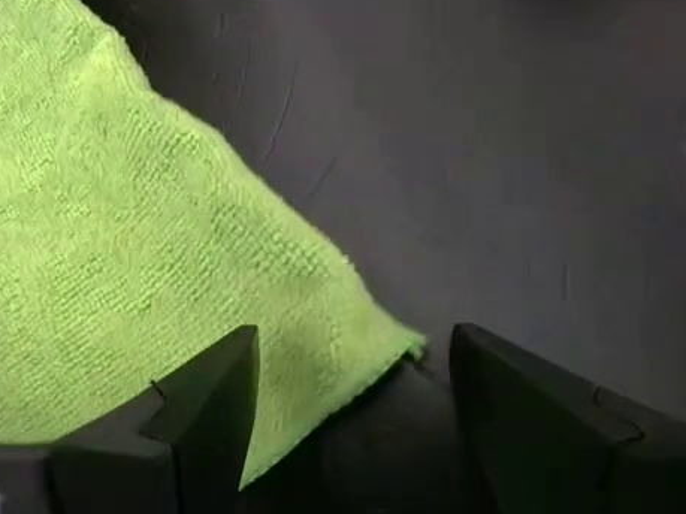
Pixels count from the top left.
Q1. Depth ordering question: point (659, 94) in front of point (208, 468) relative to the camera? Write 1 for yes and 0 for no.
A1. 0

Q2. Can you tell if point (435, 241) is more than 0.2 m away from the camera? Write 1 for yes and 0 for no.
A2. 0

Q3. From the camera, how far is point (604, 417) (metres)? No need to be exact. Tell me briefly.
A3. I'd say 0.07 m.

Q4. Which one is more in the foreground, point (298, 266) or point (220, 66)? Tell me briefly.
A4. Point (298, 266) is closest.

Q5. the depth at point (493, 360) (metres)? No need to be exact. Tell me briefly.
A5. 0.09 m or so.

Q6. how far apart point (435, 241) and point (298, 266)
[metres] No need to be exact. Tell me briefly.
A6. Roughly 0.04 m in a straight line.

